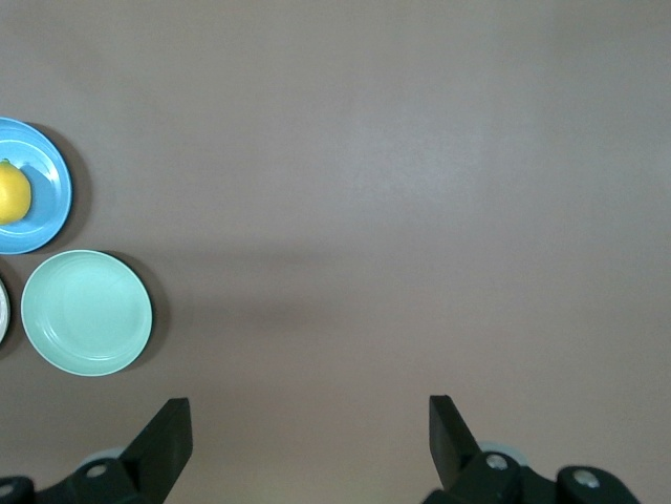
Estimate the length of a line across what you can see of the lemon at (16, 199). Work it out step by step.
Actual span ≈ 7.6 cm
Edge pixels: (16, 167), (16, 221)
Span in the image = 221 − 167 = 54 px
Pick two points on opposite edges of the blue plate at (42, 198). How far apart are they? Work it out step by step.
Actual span ≈ 17.5 cm
Edge pixels: (36, 129), (36, 249)
Span in the image = 249 − 129 = 120 px
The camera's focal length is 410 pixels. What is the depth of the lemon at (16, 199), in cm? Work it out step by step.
Distance = focal length × actual span / span in the image = 410 × 7.6 / 54 = 57.7 cm
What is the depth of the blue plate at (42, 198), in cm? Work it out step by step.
Distance = focal length × actual span / span in the image = 410 × 17.5 / 120 = 59.8 cm
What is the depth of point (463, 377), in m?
0.65
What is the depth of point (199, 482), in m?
0.68
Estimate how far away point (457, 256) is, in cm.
62.2
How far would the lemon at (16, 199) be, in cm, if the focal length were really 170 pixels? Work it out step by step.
Distance = focal length × actual span / span in the image = 170 × 7.6 / 54 = 23.9 cm
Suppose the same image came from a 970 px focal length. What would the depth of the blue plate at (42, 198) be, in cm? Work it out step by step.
Distance = focal length × actual span / span in the image = 970 × 17.5 / 120 = 141.5 cm
